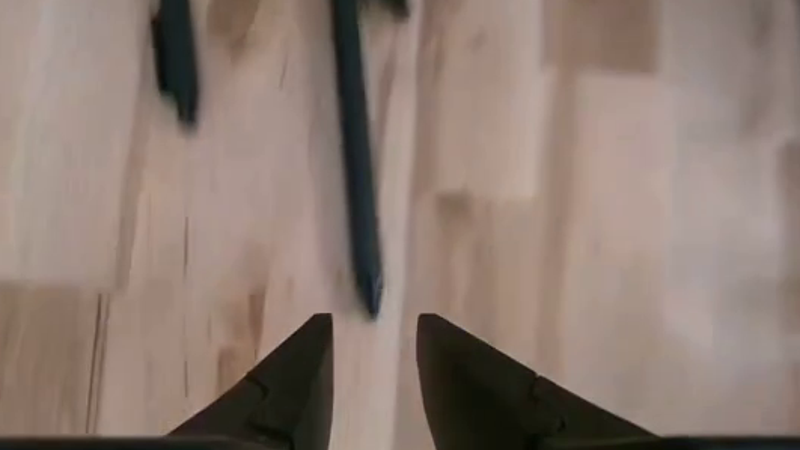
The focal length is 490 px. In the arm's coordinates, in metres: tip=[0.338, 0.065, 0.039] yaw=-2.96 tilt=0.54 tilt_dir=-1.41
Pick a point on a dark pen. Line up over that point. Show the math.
Dark pen: pixel (351, 94)
Going straight down, the gripper lands at: (366, 333)
Error right in the image ≈ -0.004 m
Error up in the image ≈ 0.078 m
Image right, in the arm's axes = (cos(yaw), sin(yaw)) = (cos(-2.96), sin(-2.96)) = (-0.984, -0.181)
Image up, in the arm's axes = (-sin(yaw), cos(yaw)) = (0.181, -0.984)
Move = error right × image right + error up × image up = -0.004 × (-0.984, -0.181) + 0.078 × (0.181, -0.984) = (0.018, -0.076) m
Goal = tip + move = (0.338, 0.065) + (0.018, -0.076) = (0.356, -0.011) m
Distance to move = √(0.018² + (-0.076)²) = 0.078 m
Lined up already (within 0.02 m)? 0.078 ≥ 0.02, so no
